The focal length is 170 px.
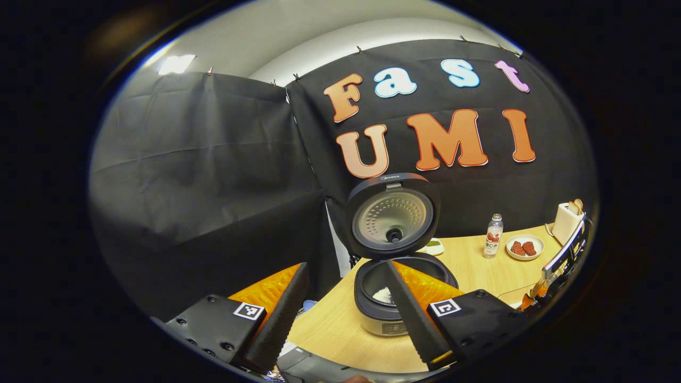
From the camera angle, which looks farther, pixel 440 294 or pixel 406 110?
pixel 406 110

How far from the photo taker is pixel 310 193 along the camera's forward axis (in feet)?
3.356

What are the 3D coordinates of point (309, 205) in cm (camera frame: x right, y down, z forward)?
(-19.1, 7.8, 100.4)

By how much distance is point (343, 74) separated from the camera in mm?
851

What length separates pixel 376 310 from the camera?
0.250 metres

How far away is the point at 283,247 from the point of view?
81.6 cm

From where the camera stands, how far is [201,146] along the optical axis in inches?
20.68

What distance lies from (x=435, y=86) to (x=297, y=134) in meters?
0.933

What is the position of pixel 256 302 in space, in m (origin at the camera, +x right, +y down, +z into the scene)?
(-0.050, 0.074, 0.072)

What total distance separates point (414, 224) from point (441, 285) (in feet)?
1.038

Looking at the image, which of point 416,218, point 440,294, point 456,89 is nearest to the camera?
point 440,294

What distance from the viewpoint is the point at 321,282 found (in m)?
1.100

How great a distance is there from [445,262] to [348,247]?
2.632 ft

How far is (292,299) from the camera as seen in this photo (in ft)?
0.298

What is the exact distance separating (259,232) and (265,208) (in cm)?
13.1

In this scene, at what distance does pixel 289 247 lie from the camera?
0.855m

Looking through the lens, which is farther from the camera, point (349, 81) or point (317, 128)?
point (317, 128)
